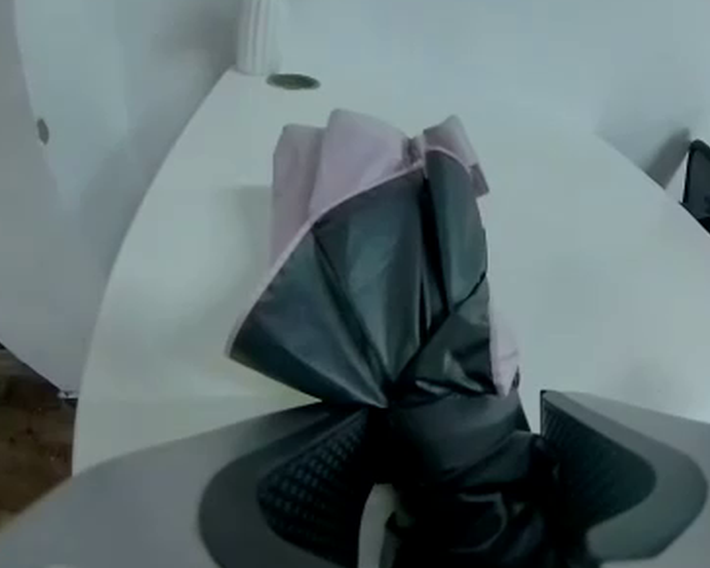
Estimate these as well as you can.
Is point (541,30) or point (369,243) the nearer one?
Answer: point (369,243)
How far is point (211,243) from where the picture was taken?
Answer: about 167 millimeters
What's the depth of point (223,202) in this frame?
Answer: about 188 millimeters
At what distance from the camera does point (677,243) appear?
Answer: about 241 millimeters
